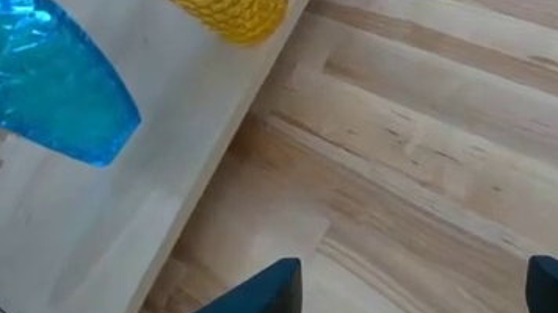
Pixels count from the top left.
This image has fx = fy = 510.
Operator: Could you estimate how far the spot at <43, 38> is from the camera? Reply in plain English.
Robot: From the viewpoint of this photo, the spot at <43, 38> is 0.290 m away.
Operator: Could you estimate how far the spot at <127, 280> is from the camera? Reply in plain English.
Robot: From the viewpoint of this photo, the spot at <127, 280> is 0.361 m away.
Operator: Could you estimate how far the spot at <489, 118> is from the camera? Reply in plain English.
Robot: From the viewpoint of this photo, the spot at <489, 118> is 0.317 m away.
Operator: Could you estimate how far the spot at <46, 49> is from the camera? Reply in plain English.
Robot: From the viewpoint of this photo, the spot at <46, 49> is 0.292 m away.
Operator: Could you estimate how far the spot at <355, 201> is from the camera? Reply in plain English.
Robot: From the viewpoint of this photo, the spot at <355, 201> is 0.346 m away.
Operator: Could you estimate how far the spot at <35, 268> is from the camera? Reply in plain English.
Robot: From the viewpoint of this photo, the spot at <35, 268> is 0.409 m away.
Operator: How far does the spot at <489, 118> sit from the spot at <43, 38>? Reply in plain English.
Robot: The real-world distance between the spot at <43, 38> and the spot at <489, 118> is approximately 0.260 m.
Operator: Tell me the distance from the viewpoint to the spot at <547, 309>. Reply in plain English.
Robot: The spot at <547, 309> lies at roughly 0.087 m from the camera.
